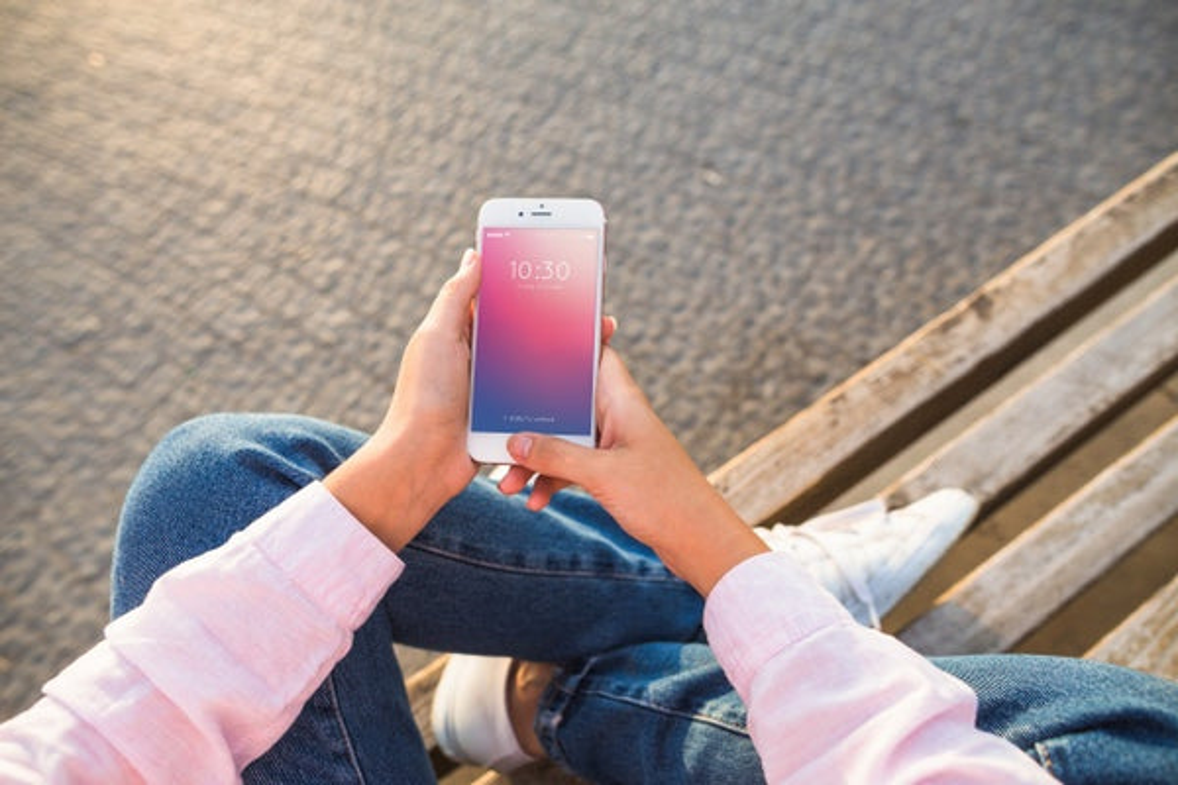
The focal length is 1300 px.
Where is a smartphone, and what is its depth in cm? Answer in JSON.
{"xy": [536, 322], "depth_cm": 74.5}
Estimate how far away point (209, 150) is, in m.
1.113
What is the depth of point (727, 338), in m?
1.038
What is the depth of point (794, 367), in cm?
102.7
